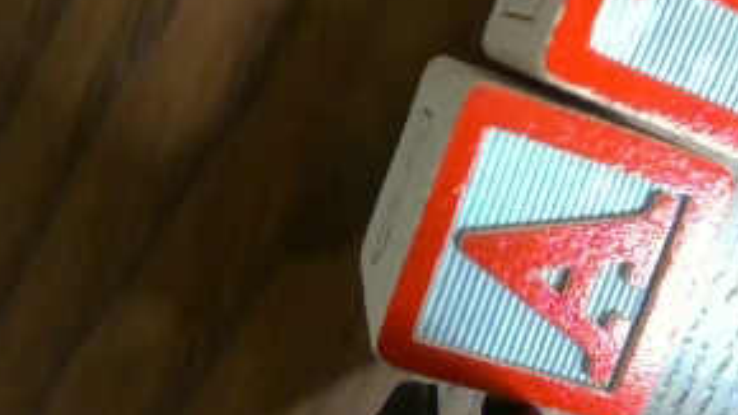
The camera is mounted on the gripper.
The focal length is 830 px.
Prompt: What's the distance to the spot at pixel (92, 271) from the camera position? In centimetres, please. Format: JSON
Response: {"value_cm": 11.1}

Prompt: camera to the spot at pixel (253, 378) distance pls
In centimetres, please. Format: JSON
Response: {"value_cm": 11.6}

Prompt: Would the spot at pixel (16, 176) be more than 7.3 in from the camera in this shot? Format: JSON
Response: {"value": false}

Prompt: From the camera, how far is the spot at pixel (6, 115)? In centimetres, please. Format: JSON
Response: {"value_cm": 10.5}

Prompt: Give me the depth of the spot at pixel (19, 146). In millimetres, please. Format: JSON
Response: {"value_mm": 106}

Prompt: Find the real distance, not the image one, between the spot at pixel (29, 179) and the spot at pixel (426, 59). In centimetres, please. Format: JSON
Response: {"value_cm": 5.2}

